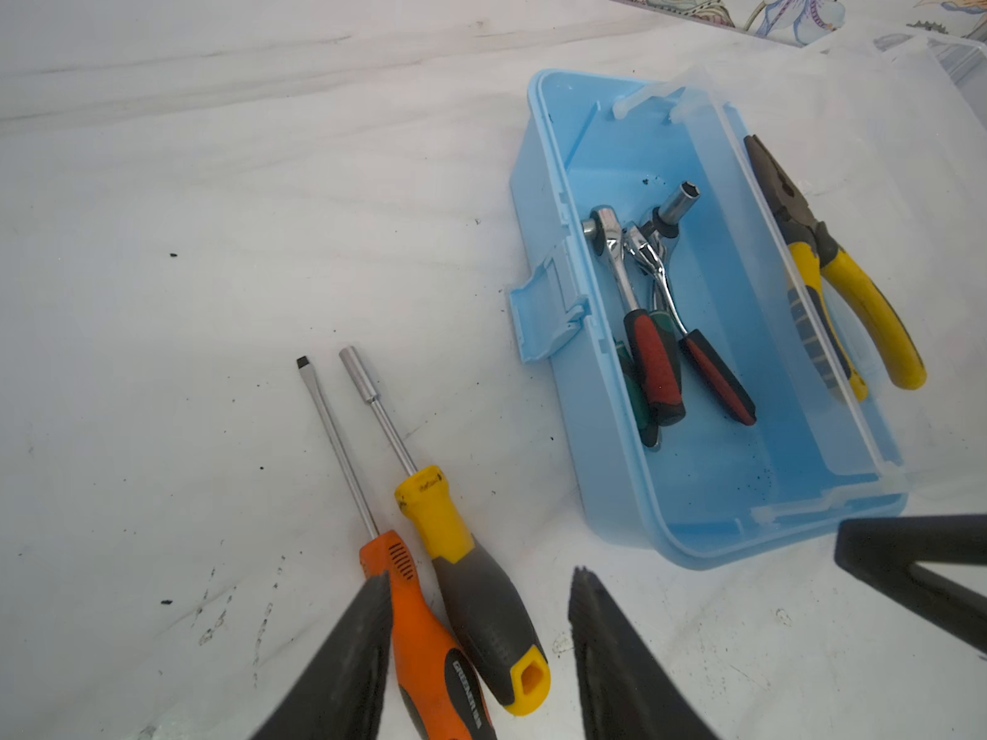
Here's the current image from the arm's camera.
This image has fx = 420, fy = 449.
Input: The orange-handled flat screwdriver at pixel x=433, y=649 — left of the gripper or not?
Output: Yes.
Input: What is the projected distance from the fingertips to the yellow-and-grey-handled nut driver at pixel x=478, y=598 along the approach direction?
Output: Approx. 6.0 cm.
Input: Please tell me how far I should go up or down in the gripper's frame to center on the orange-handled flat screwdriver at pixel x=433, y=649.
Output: 9.2 cm down.
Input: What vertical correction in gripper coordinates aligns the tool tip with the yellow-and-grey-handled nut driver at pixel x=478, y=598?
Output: 8.3 cm down.
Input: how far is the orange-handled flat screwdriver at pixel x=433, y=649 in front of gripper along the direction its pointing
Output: Approx. 4.5 cm.
